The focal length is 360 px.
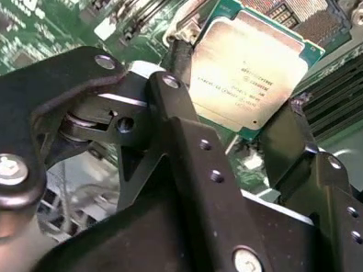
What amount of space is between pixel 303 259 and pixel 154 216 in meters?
0.034

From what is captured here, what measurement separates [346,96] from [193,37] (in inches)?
3.74

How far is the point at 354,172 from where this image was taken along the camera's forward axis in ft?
0.677

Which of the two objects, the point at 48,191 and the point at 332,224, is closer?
the point at 332,224

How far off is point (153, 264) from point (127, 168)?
0.048 m

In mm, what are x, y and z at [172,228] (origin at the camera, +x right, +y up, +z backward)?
(-2, -17, -70)

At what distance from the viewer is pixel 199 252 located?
2.54 inches

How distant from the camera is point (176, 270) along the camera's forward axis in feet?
0.207

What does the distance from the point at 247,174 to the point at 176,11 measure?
123mm

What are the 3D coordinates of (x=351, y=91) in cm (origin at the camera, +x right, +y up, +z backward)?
(9.7, 2.5, -20.1)

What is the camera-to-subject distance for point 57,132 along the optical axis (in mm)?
100

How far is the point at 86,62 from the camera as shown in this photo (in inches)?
3.97

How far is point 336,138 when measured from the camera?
0.223 meters

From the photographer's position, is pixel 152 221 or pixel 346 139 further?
pixel 346 139

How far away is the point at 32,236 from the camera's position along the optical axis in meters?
0.066

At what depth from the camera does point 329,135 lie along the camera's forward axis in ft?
0.730

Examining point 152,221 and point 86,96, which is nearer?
point 152,221
